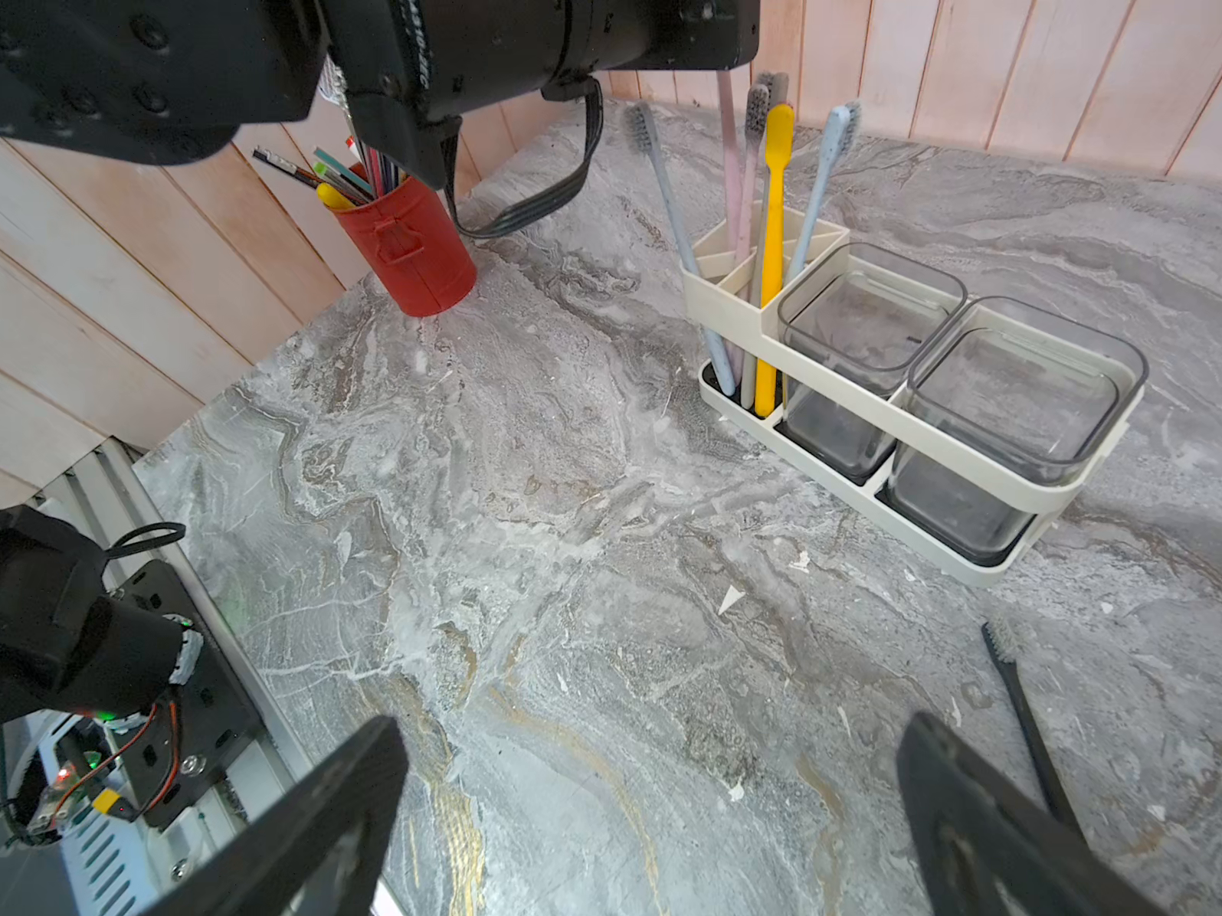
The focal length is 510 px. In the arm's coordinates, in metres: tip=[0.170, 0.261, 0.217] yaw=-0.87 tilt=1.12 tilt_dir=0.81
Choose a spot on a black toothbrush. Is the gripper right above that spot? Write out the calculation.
Black toothbrush: at (998, 642)
Spot straight below the gripper: (747, 824)
Gap right in the image ≈ 0.139 m
Gap up in the image ≈ 0.072 m
Image right, in the arm's axes = (cos(yaw), sin(yaw)) = (cos(-0.87), sin(-0.87)) = (0.645, -0.764)
Image up, in the arm's axes = (-sin(yaw), cos(yaw)) = (0.764, 0.645)
Move = gap right × image right + gap up × image up = 0.139 × (0.645, -0.764) + 0.072 × (0.764, 0.645) = (0.145, -0.060) m
Target = tip + move = (0.170, 0.261) + (0.145, -0.060) = (0.315, 0.201) m
Distance to move = √(0.145² + (-0.060)²) = 0.157 m
Lined up (within 0.02 m)? 0.157 ≥ 0.02, so no
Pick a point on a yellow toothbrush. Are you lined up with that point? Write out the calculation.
Yellow toothbrush: at (784, 119)
Spot straight below the gripper: (747, 824)
Gap right in the image ≈ 0.059 m
Gap up in the image ≈ 0.253 m
Image right, in the arm's axes = (cos(yaw), sin(yaw)) = (cos(-0.87), sin(-0.87)) = (0.645, -0.764)
Image up, in the arm's axes = (-sin(yaw), cos(yaw)) = (0.764, 0.645)
Move = gap right × image right + gap up × image up = 0.059 × (0.645, -0.764) + 0.253 × (0.764, 0.645) = (0.231, 0.118) m
Target = tip + move = (0.170, 0.261) + (0.231, 0.118) = (0.401, 0.379) m
Distance to move = √(0.231² + 0.118²) = 0.259 m
Lined up (within 0.02 m)? 0.259 ≥ 0.02, so no
